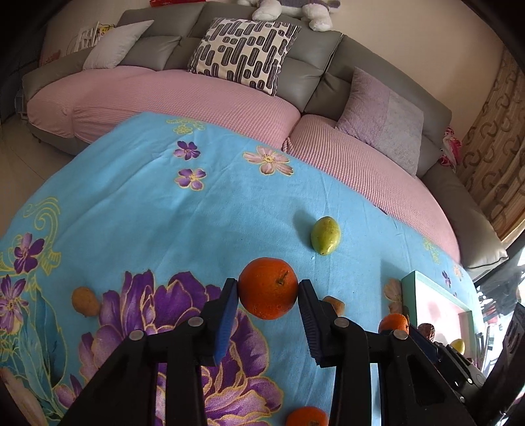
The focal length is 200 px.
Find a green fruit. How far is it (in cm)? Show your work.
Pixel: (325, 235)
Edges: (317, 220), (333, 251)
Apparent span = √((333 − 317)² + (251 − 220)²) = 35 px
Physical span ≈ 4.2 cm
Depth = focal length × physical span ÷ apparent span = 200 × 4.2 ÷ 35 = 24.0 cm
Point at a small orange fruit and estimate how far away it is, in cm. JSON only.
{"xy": [268, 286], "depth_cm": 10.7}
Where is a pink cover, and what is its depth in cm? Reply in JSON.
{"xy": [400, 194], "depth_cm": 45.6}
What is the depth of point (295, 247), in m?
0.231
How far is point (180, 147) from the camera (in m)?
0.263
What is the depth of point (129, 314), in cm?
12.4
